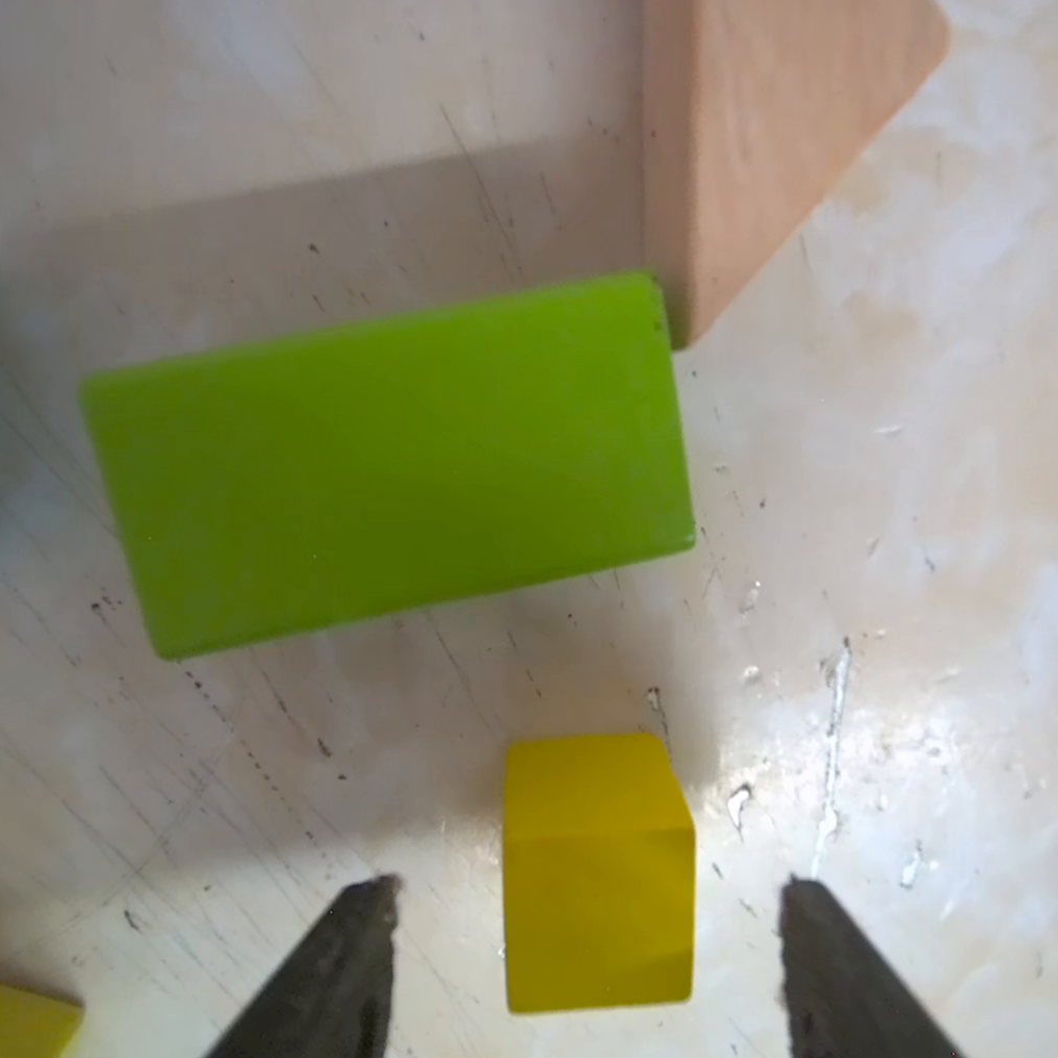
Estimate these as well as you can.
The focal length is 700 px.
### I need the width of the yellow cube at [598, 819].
approximately 0.025m

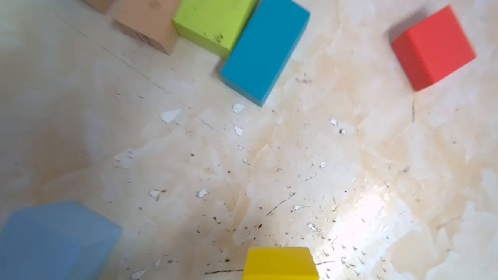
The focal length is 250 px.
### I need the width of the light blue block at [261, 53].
approximately 0.025m

